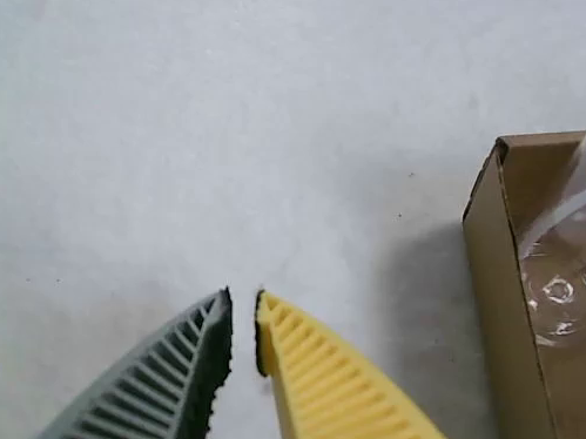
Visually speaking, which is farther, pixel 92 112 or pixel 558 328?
pixel 92 112

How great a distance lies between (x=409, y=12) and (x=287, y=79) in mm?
76

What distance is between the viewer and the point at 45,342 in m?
0.195

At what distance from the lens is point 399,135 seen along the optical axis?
0.778 ft

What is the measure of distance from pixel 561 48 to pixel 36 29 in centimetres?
26.8

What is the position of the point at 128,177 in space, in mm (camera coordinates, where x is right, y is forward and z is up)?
(-73, 231, 18)

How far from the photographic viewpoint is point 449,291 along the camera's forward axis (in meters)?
0.200

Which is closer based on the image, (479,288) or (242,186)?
(479,288)

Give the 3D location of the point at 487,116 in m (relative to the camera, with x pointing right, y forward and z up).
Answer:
(0.087, 0.241, 0.046)

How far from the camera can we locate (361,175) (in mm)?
228

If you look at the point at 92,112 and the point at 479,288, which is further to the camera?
the point at 92,112

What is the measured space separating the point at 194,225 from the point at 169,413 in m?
0.132

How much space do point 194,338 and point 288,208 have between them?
0.113 m

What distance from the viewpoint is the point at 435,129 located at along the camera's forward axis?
0.238 metres

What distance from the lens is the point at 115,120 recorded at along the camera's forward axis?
24.8 cm

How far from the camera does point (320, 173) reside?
0.229 meters

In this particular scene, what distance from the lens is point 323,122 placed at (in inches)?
9.56

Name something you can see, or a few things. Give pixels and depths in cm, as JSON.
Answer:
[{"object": "box", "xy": [505, 245], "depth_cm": 16.0}]
